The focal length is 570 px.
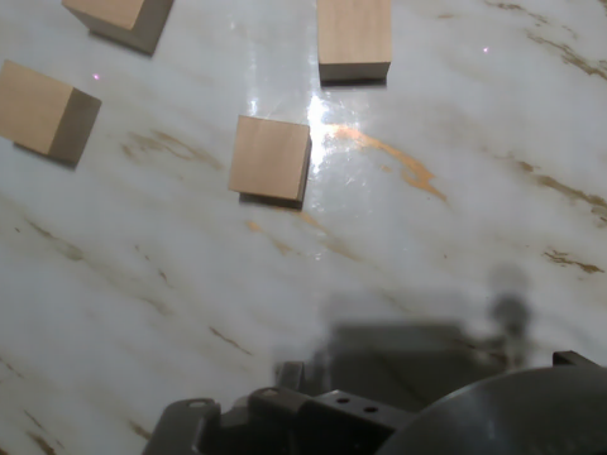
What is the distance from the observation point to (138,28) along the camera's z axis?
1.277 ft

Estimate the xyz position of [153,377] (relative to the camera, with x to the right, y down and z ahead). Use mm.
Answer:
(-112, 112, 433)

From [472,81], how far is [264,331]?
0.792 feet

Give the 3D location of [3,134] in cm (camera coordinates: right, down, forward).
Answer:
(-19.8, -6.1, 38.7)

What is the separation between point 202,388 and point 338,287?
0.414 feet

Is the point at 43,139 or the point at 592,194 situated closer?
the point at 43,139

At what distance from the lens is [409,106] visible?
422mm

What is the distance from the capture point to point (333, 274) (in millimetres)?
427

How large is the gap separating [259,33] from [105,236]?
18.9 cm

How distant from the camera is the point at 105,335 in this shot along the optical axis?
434 millimetres

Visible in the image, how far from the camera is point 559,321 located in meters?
0.420

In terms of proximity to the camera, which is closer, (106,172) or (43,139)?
(43,139)

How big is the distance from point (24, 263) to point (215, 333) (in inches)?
5.95

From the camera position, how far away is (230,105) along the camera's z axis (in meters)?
0.427

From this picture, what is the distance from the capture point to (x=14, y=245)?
43.6 cm

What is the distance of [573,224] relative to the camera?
0.419 meters

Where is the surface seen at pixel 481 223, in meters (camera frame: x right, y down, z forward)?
(0.132, -0.003, 0.421)

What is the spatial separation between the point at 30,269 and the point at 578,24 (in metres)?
0.443

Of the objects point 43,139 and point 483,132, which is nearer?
point 43,139

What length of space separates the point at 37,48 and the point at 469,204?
0.340 m

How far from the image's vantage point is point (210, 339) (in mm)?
431
